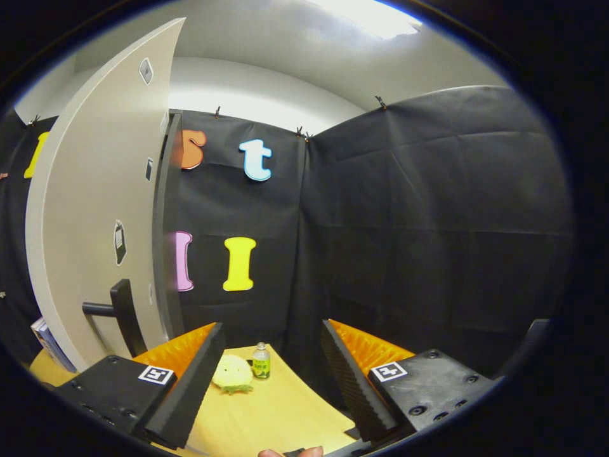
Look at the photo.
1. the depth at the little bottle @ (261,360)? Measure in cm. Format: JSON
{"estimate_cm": 55.0}
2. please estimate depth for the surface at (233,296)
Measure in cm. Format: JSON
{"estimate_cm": 101.2}
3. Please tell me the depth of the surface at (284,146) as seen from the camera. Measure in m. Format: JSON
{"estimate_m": 1.182}
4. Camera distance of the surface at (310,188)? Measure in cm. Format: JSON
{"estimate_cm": 120.0}
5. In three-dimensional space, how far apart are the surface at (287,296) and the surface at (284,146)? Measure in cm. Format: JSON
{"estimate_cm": 105.6}
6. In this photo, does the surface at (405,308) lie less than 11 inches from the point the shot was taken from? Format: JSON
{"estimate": false}
